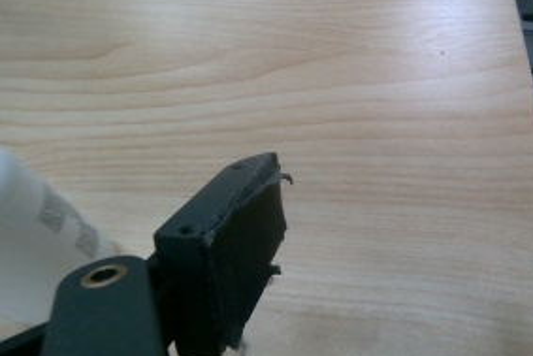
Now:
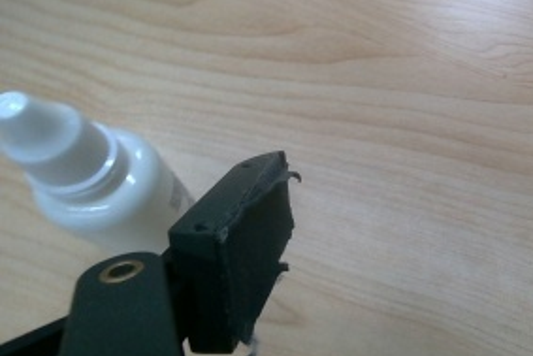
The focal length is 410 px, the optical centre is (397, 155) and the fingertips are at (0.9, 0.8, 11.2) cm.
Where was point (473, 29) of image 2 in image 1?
[402, 20]
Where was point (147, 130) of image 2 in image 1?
[53, 178]
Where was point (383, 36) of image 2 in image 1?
[308, 44]
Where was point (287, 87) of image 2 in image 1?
[209, 107]
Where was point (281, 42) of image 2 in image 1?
[202, 69]
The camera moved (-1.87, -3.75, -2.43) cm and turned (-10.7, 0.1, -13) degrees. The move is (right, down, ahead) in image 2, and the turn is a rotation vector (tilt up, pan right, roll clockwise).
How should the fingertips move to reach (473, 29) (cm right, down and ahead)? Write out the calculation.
Same point in image 1: (402, 20)
Lens distortion: small
Without the rotation = (402, 20) rotated by (10.7, -0.1, 13) degrees = (444, -66)
Shift in y = -66 - 29 = -95 px
Pixels from centre = -66 - 155 = -221 px
Depth = (focal length · move down - pixels from centre · move ahead) / shift = (410 · (-3.75) - (-221) · (-2.43)) / (-95) = (-1537.5 - 537.03) / (-95) = -2074.53 / (-95) = 21.8 cm
Right of the camera = (x - centre x) · depth / focal length = (473 - 397) · 21.8 / 410 = 4.0 cm
Down from the camera = (y - centre y) · depth / focal length = (29 - 155) · 21.8 / 410 = -6.7 cm
From the fingertips = (right, down, depth) - fingertips = (4.0, -6.7, 21.8) - (0.9, 0.8, 11.2) = (3.1, -7.5, 10.6) cm
Would the fingertips close on that exact spot? no
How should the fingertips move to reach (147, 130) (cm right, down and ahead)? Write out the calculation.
Same point in image 1: (53, 178)
Lens distortion: small
Without the rotation = (53, 178) rotated by (10.7, -0.1, 13) degrees = (56, 21)
Shift in y = 21 - 130 = -109 px
Pixels from centre = 21 - 155 = -134 px
Depth = (focal length · move down - pixels from centre · move ahead) / shift = (410 · (-3.75) - (-134) · (-2.43)) / (-109) = (-1537.5 - 325.62) / (-109) = -1863.12 / (-109) = 17.1 cm
Right of the camera = (x - centre x) · depth / focal length = (147 - 397) · 17.1 / 410 = -10.4 cm
Down from the camera = (y - centre y) · depth / focal length = (130 - 155) · 17.1 / 410 = -1.0 cm
From the fingertips = (right, down, depth) - fingertips = (-10.4, -1.0, 17.1) - (0.9, 0.8, 11.2) = (-11.3, -1.8, 5.9) cm
Would the fingertips close on that exact spot? no
